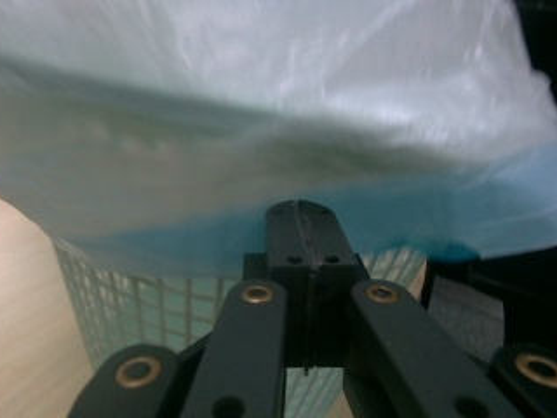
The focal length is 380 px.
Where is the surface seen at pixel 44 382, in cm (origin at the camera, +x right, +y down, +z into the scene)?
(-18.4, 13.6, 28.5)

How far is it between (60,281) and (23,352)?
3.60 inches

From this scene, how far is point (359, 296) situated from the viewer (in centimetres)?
7.2

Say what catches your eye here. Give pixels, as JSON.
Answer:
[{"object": "white mesh basket", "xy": [154, 305]}]

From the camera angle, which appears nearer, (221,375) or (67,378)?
(221,375)

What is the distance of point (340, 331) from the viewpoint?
0.084 metres

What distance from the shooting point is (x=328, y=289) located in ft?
0.266

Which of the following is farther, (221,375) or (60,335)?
(60,335)

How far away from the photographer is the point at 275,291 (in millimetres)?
72

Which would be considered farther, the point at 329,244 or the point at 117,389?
the point at 329,244

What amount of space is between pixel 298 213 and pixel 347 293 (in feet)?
0.109

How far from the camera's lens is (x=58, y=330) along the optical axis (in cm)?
32.9

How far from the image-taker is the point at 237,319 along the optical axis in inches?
2.51

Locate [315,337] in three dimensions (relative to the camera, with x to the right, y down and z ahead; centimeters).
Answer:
(0.8, 2.8, 8.4)

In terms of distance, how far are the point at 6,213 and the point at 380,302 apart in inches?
21.23

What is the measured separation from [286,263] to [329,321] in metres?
0.017

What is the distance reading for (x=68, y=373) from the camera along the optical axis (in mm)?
295

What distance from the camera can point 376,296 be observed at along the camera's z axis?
0.239 ft
